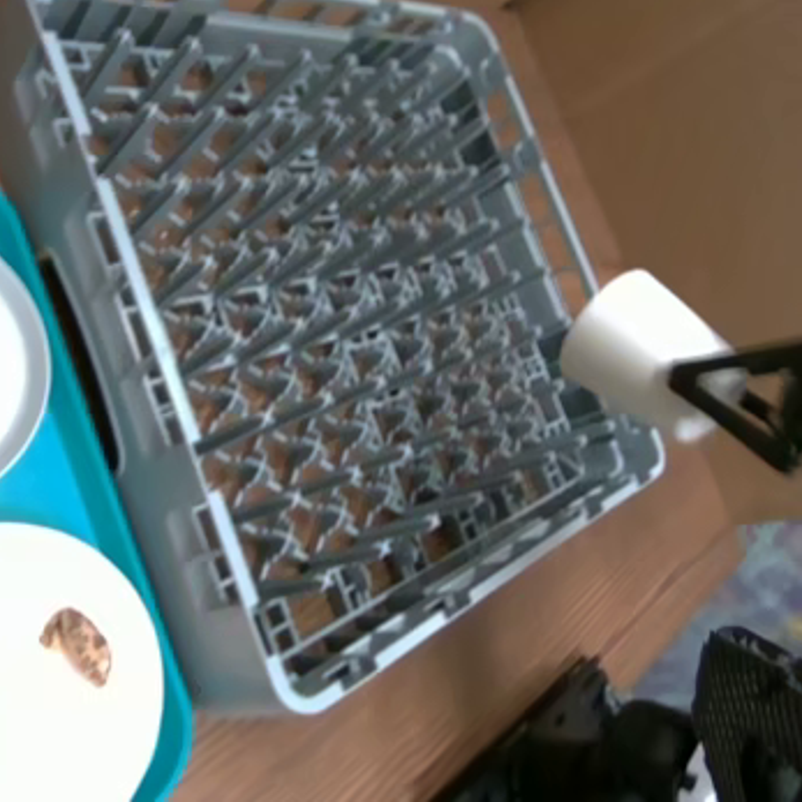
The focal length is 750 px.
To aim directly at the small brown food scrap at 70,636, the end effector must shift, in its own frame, down.
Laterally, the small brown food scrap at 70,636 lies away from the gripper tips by 156 mm to the left.
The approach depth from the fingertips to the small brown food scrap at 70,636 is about 252 mm.
